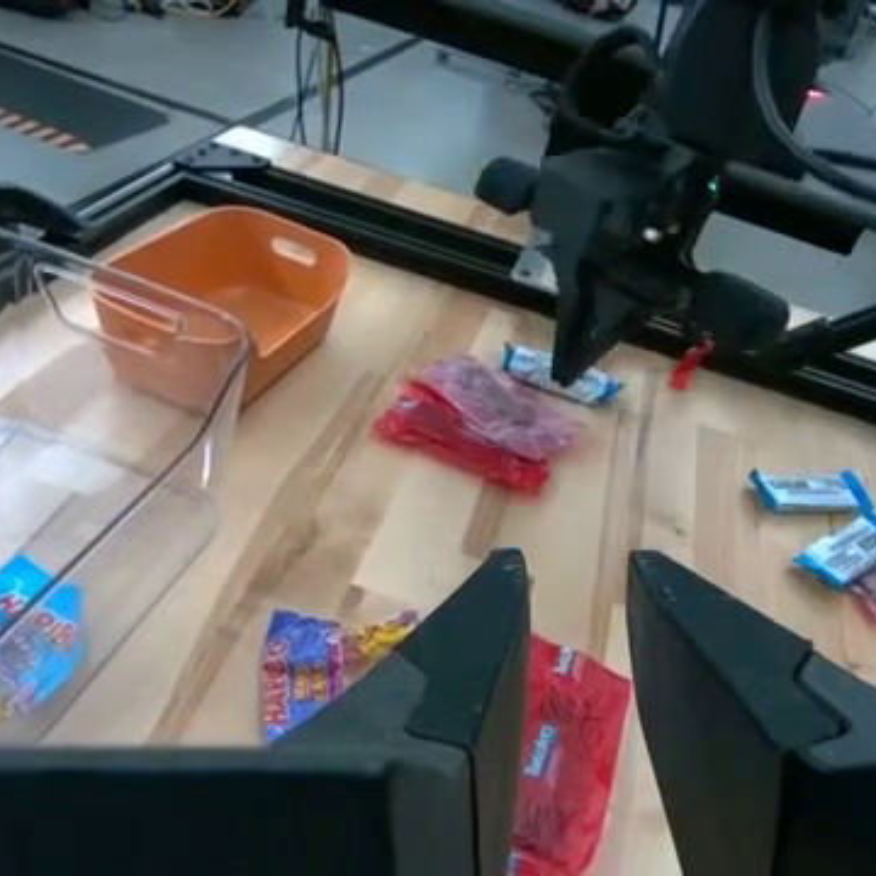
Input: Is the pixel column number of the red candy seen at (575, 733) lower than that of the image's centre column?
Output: No
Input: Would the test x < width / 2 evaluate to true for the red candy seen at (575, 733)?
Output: No
